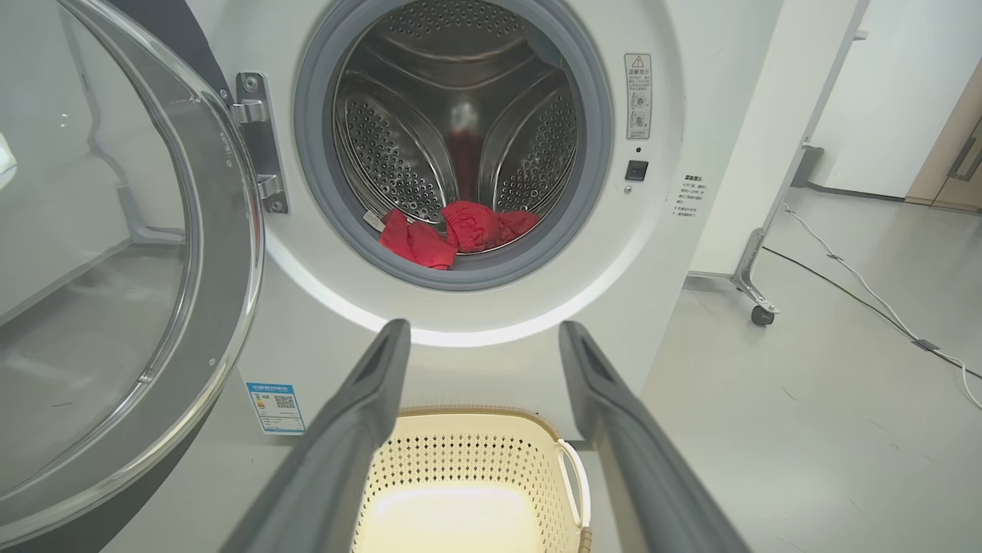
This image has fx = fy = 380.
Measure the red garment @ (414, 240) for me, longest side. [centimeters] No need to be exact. Looks like 9 cm.
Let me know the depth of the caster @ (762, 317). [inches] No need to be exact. It's roughly 41 in from the lens.
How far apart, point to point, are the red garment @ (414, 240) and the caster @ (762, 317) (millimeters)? They're about 1023 mm apart.
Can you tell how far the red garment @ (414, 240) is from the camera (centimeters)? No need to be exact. It's roughly 47 cm from the lens.
